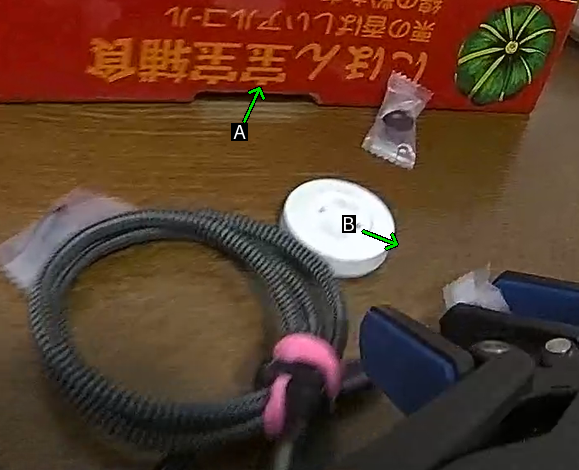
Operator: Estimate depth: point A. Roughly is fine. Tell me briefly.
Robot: 27 centimetres or so.
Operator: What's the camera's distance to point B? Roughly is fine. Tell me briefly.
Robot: 23 centimetres, roughly.
